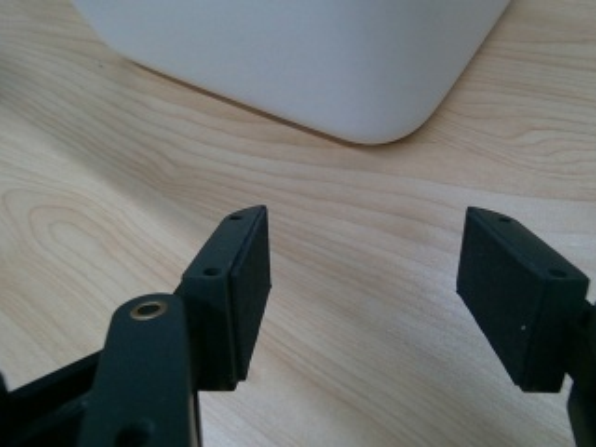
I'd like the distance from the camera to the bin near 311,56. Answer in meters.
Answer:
That's 0.160 meters.
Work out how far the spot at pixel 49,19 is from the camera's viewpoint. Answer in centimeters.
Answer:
Estimated at 36.3 centimeters.
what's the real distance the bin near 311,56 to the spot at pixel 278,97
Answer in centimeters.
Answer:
I'd say 4.3 centimeters.
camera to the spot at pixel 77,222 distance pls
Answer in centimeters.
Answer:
Its depth is about 23.2 centimeters.
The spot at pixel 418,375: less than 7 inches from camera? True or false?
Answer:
True.
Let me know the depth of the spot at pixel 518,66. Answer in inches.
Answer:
8.0 inches, roughly.
